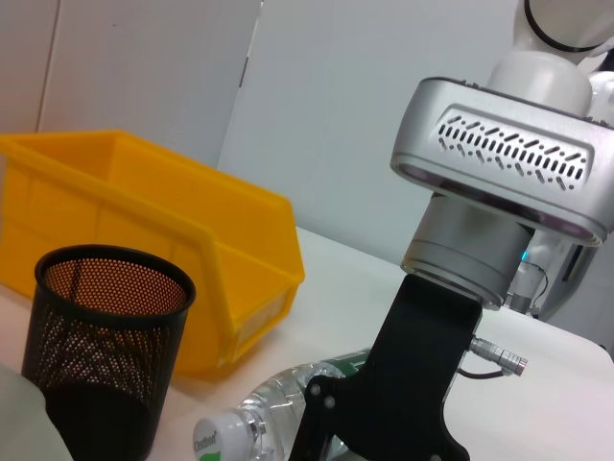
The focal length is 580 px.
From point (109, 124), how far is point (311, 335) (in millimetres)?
288

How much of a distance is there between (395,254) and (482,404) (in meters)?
0.340

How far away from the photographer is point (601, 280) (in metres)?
1.950

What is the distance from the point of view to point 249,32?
0.812m

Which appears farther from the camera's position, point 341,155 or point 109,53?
point 341,155

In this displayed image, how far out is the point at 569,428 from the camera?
1.750 ft

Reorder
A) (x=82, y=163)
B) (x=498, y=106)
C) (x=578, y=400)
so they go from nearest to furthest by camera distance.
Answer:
1. (x=498, y=106)
2. (x=82, y=163)
3. (x=578, y=400)

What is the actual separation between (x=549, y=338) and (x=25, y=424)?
63.5cm

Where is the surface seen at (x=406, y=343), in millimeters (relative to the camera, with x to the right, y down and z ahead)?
(45, 47, 251)

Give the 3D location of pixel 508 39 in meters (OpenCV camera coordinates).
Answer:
(0.259, -0.240, 0.733)

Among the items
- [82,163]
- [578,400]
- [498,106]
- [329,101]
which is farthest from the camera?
[329,101]

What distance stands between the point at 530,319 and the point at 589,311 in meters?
1.392

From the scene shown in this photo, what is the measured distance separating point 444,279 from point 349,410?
7.2 cm

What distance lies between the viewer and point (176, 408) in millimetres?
393

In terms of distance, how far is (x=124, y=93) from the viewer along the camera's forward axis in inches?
23.12

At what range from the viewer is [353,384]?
0.844 ft

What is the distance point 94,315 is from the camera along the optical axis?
0.909ft

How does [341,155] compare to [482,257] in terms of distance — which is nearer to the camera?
[482,257]

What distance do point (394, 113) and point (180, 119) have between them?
28.6 centimetres

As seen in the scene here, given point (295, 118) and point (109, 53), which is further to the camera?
point (295, 118)

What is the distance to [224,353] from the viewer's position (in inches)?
15.77

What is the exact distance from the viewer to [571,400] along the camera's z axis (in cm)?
58.8

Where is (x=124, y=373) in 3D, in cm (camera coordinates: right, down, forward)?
(-9.0, 7.1, 30.0)
